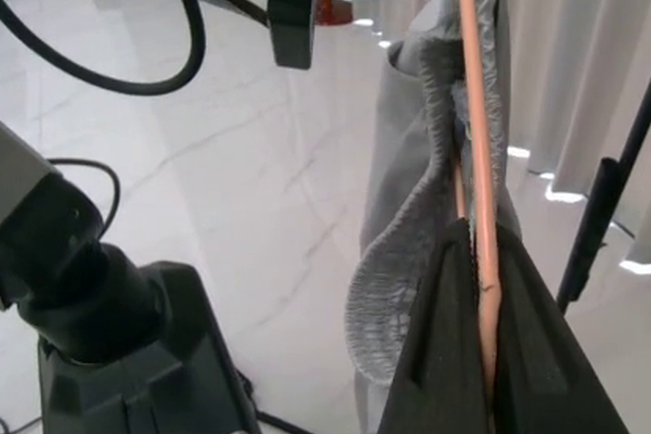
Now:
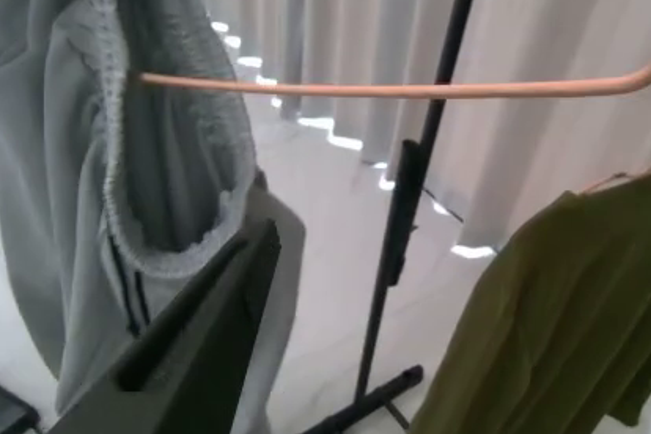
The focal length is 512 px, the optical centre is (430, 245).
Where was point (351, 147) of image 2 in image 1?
[517, 155]
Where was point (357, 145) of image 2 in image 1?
[524, 154]
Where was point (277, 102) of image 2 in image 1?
hidden
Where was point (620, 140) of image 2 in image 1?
out of view
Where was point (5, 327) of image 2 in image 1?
[227, 309]
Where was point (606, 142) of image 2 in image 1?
out of view
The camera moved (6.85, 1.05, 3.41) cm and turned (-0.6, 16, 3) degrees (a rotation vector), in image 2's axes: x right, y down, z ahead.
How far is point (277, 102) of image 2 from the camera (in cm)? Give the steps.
In image 1: hidden, so can't triangulate
Depth by eye ≈ 207.5 cm
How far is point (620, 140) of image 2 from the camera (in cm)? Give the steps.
In image 1: out of view, so can't triangulate
Depth by eye ≈ 125.5 cm
